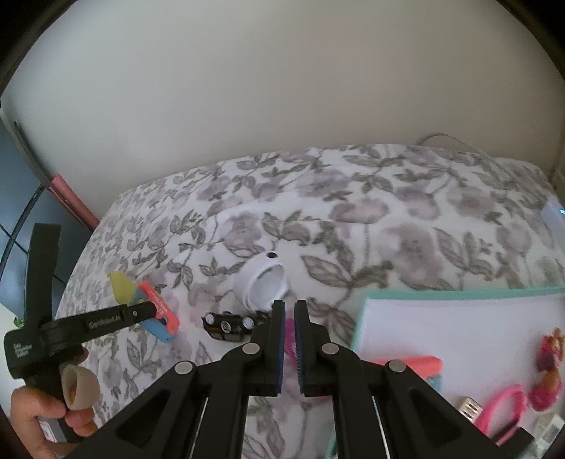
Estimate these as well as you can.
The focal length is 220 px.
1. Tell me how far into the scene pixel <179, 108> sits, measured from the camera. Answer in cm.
36.6 cm
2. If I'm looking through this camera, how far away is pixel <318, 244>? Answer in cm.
23.8 cm
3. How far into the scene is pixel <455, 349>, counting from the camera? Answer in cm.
13.0 cm
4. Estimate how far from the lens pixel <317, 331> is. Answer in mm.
92 mm
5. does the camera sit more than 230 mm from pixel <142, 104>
yes
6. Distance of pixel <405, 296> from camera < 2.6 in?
no
